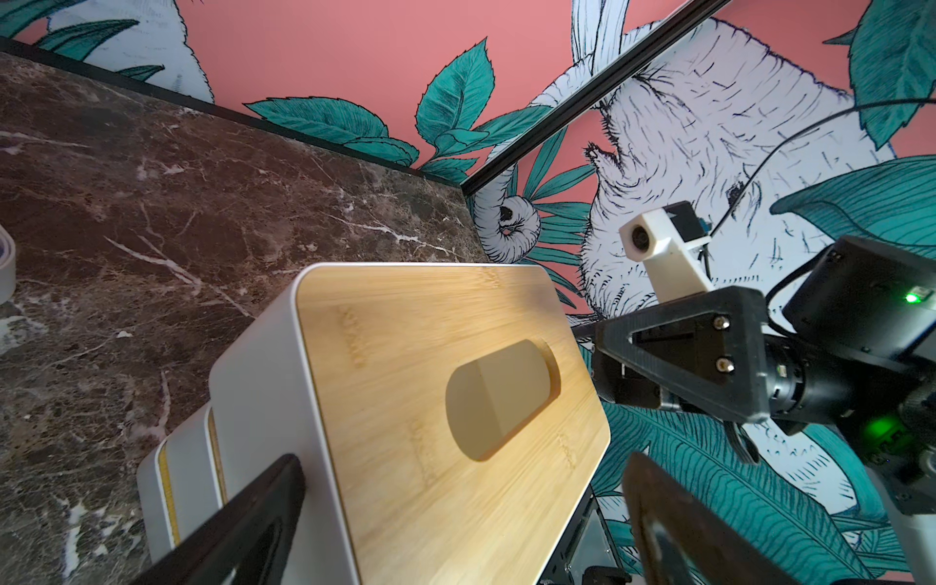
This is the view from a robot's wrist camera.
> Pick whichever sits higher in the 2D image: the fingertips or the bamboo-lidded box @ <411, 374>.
the bamboo-lidded box @ <411, 374>
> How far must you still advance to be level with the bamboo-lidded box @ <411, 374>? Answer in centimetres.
roughly 3.2 cm
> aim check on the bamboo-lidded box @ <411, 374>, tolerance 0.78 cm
nope
